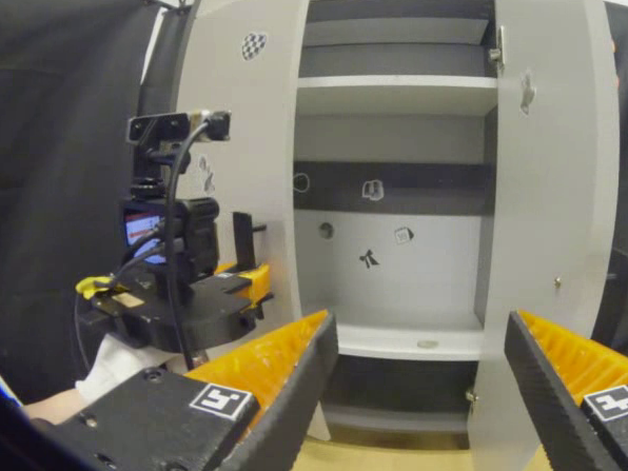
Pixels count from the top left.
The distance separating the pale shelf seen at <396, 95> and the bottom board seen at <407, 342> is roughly 45 centimeters.
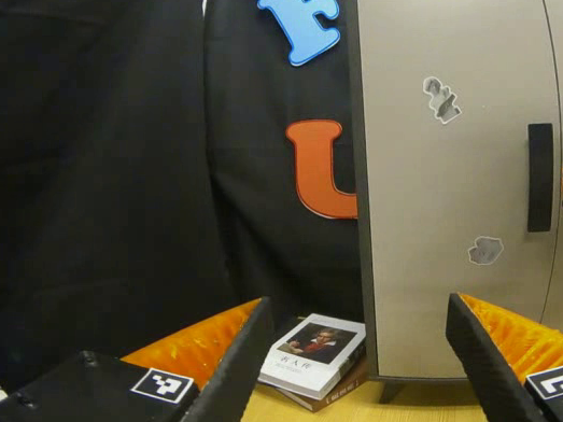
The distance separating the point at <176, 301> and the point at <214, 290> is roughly 14 centimeters.
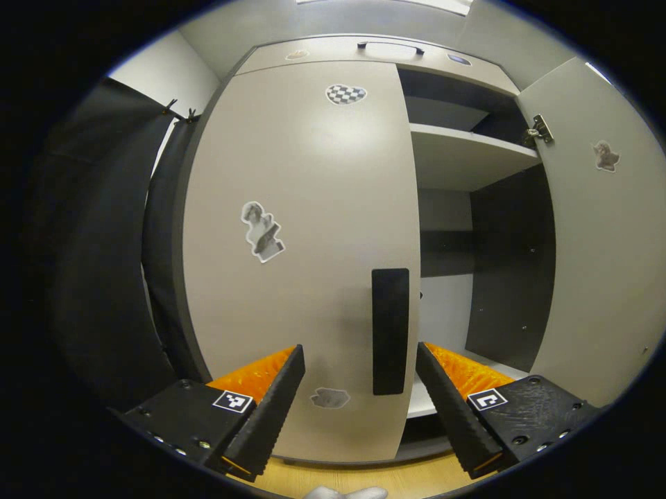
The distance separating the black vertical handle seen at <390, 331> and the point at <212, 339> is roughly 19 centimeters.
